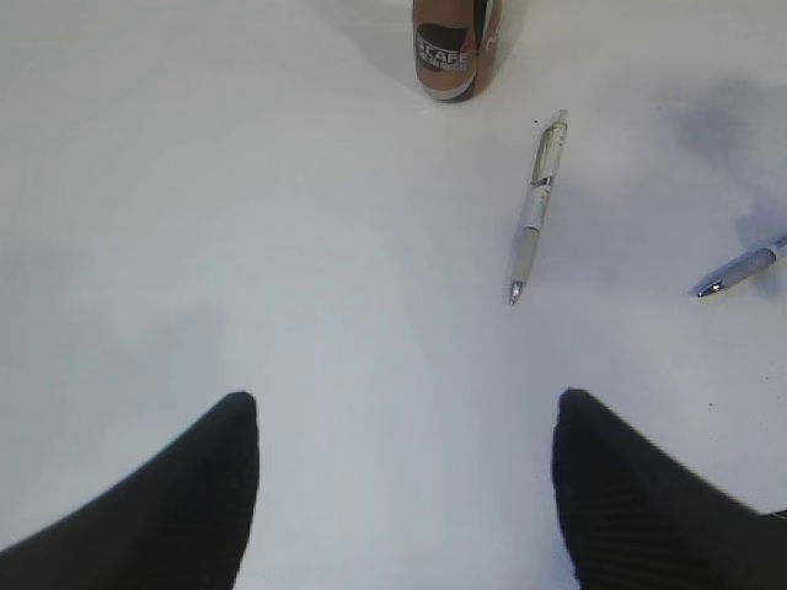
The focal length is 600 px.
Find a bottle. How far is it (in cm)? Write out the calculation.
Position in the image: (455, 31)
Edge pixels: (415, 51), (494, 51)
Size in pixels = 494 - 415 = 79 px
Actual size ~ 5.3 cm
Distance = focal length * actual size / size in pixels = 600 * 5.3 / 79 = 40.3 cm
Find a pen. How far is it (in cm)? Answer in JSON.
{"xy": [553, 138], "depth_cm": 42.8}
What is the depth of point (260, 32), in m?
0.478
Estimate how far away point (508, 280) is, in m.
0.413
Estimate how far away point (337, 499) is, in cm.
38.6
